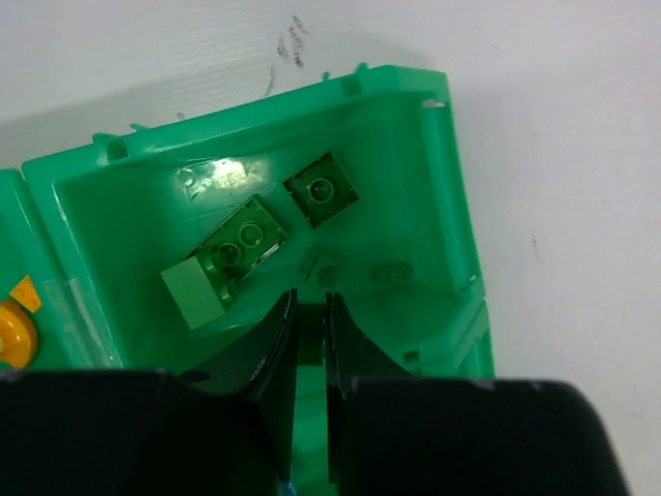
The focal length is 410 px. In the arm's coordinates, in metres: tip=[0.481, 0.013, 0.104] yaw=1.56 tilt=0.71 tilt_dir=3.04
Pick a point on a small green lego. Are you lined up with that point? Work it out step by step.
Small green lego: at (322, 268)
Where the gripper would land if lowered straight down: (313, 298)
Offset right in the image ≈ 0.009 m
Offset up in the image ≈ -0.008 m (measured parallel to the ground, though from here the point appears above the landing spot)
Image right, in the arm's axes = (cos(yaw), sin(yaw)) = (cos(1.56), sin(1.56)) = (0.011, 1.000)
Image up, in the arm's axes = (-sin(yaw), cos(yaw)) = (-1.000, 0.011)
Move = offset right × image right + offset up × image up = 0.009 × (0.011, 1.000) + (-0.008) × (-1.000, 0.011) = (0.008, 0.009) m
New position = tip + move = (0.481, 0.013) + (0.008, 0.009) = (0.489, 0.022) m
Distance to move = √(0.008² + 0.009²) = 0.012 m
Lined up (within 0.02 m)? 0.012 < 0.02, so yes
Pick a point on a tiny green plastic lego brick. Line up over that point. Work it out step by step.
Tiny green plastic lego brick: at (322, 191)
Where the gripper would land if lowered straight down: (313, 298)
Offset right in the image ≈ 0.008 m
Offset up in the image ≈ 0.037 m
Image right, in the arm's axes = (cos(yaw), sin(yaw)) = (cos(1.56), sin(1.56)) = (0.011, 1.000)
Image up, in the arm's axes = (-sin(yaw), cos(yaw)) = (-1.000, 0.011)
Move = offset right × image right + offset up × image up = 0.008 × (0.011, 1.000) + 0.037 × (-1.000, 0.011) = (-0.037, 0.008) m
New position = tip + move = (0.481, 0.013) + (-0.037, 0.008) = (0.444, 0.021) m
Distance to move = √((-0.037)² + 0.008²) = 0.038 m
Already lined up (within 0.02 m)? 0.038 ≥ 0.02, so no
